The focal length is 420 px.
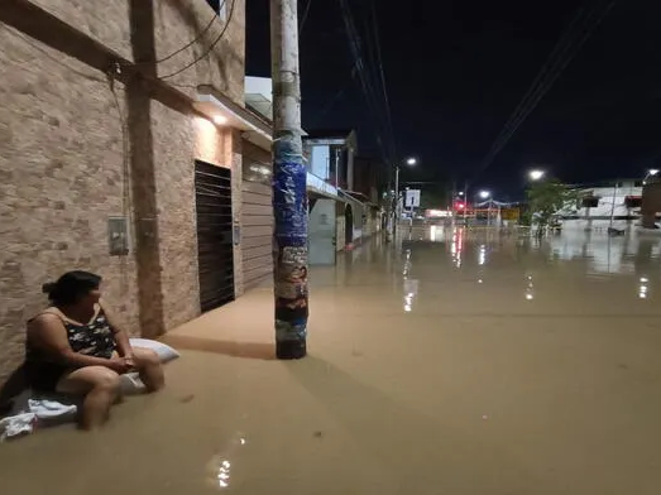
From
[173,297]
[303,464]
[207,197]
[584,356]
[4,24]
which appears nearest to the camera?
[303,464]

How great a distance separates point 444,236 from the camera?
2991 centimetres

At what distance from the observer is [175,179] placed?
5859mm

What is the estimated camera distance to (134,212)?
520cm

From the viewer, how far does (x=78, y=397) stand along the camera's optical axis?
3350 mm

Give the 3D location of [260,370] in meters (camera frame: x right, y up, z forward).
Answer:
(-0.73, -1.29, 4.44)

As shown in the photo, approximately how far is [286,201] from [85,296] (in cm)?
204

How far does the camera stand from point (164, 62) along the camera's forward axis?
5354mm

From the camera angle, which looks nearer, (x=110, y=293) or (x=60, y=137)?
(x=60, y=137)

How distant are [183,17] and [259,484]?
592 cm

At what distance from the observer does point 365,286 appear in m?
9.73

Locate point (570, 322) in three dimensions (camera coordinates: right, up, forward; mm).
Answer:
(3642, -1140, 6281)

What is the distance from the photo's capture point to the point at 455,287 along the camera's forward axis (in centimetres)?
944

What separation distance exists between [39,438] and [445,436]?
294 centimetres

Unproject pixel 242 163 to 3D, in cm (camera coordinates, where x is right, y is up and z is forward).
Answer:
(-174, 166, 837)

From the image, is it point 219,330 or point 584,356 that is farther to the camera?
point 219,330

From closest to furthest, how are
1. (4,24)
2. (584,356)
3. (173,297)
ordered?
1. (4,24)
2. (584,356)
3. (173,297)

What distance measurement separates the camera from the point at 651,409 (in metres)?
3.46

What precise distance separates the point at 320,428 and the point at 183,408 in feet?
3.97

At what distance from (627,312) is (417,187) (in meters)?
58.2

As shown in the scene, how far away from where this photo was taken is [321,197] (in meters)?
15.1

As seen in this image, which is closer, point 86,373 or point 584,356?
point 86,373

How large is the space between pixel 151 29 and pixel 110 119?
1.29 m
